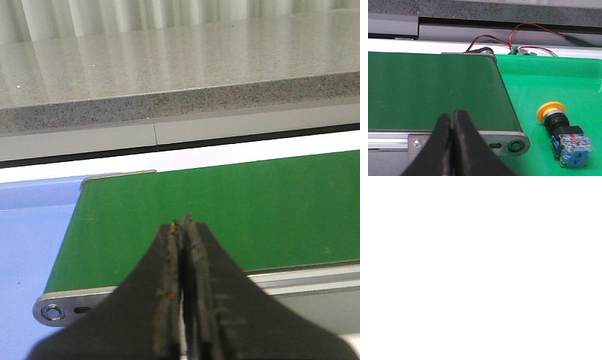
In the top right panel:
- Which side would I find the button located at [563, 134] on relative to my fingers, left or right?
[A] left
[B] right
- B
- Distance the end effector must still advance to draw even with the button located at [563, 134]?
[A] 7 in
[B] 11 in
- A
